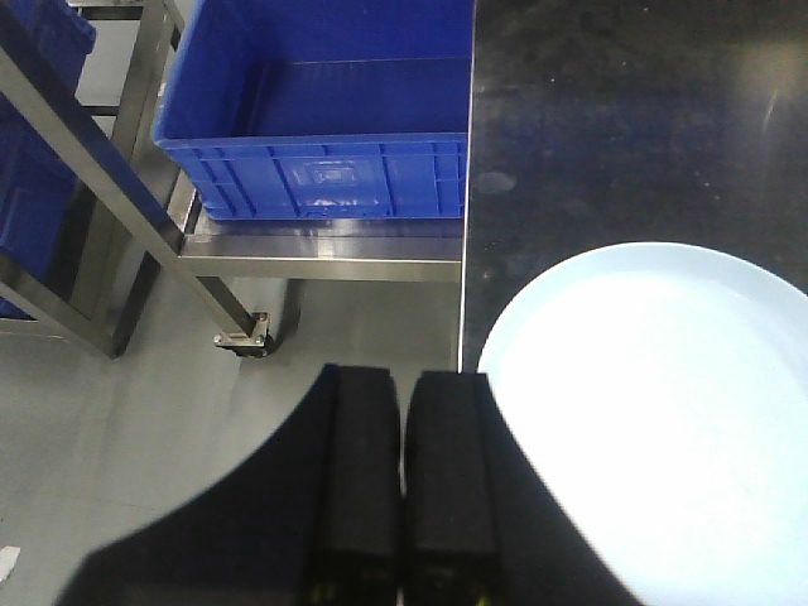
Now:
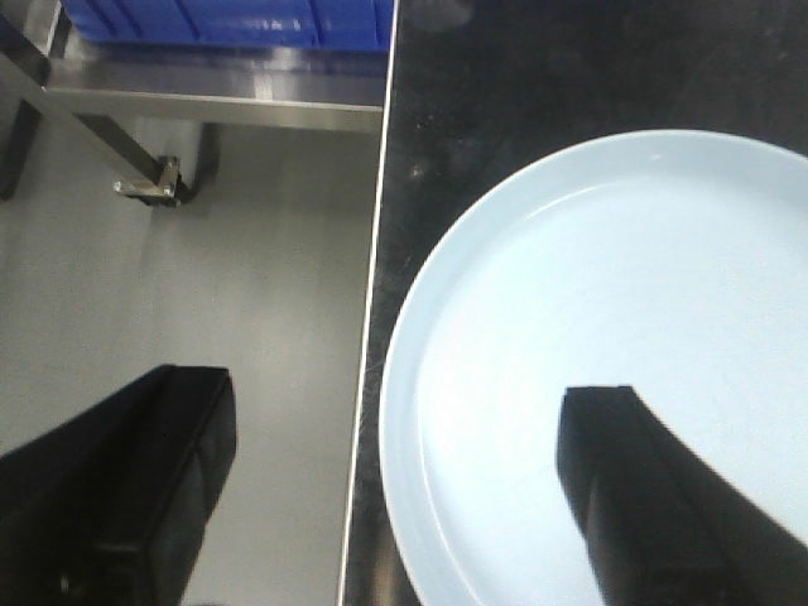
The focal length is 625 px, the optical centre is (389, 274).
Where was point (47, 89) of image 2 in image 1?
[181, 256]
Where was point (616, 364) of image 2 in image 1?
[622, 382]
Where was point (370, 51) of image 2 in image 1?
[433, 218]
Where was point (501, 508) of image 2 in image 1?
[555, 473]
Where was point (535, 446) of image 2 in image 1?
[574, 433]
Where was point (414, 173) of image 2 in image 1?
[485, 276]
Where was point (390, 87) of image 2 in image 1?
[467, 227]
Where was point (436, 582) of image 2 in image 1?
hidden
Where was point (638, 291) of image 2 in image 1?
[632, 337]
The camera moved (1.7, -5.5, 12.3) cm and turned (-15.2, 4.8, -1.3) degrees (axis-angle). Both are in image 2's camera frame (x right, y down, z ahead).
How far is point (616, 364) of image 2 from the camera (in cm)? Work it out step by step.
Same point in image 1: (622, 382)
Lens distortion: small
With the camera's turn undone = (622, 382) rotated by (15.2, -4.8, 1.3) degrees = (561, 219)
Parallax in y = 219 - 364 = -145 px
Pixels from centre = 219 - 274 = -55 px
Depth = (focal length * move down - pixels from centre * move ahead) / parallax = (625 * (-5.5) - (-55) * 12.3) / (-145) = (-3437.5 - (-676.5)) / (-145) = -2761 / (-145) = 19.0 cm
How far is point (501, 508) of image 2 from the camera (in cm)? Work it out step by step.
Same point in image 1: (555, 473)
Lens distortion: small
With the camera's turn undone = (555, 473) rotated by (15.2, -4.8, 1.3) degrees = (491, 302)
Parallax in y = 302 - 508 = -206 px
Pixels from centre = 302 - 274 = 28 px
Depth = (focal length * move down - pixels from centre * move ahead) / parallax = (625 * (-5.5) - 28 * 12.3) / (-206) = (-3437.5 - 344.4) / (-206) = -3781.9 / (-206) = 18.4 cm
